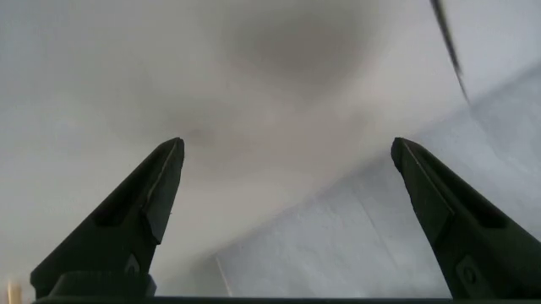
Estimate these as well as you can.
Q1. is the camera less than 920 millimetres away from the spot at pixel [532, 204]
Format: JSON
A1. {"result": true}

Q2. How far are the spot at pixel [532, 204] and the spot at pixel [536, 171] from each other? Measure in millimeters. Format: JSON
A2. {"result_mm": 55}

Q3. What distance is the spot at pixel [536, 171] from the camera at? Measure in millimeters. Format: JSON
A3. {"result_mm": 444}

